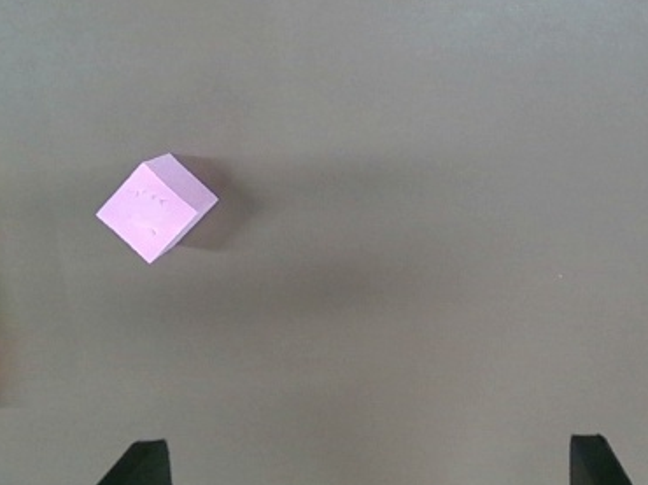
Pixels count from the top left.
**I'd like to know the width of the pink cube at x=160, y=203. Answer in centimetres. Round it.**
Around 8 centimetres across.

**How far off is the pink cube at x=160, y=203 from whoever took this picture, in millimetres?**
Close to 551 millimetres.

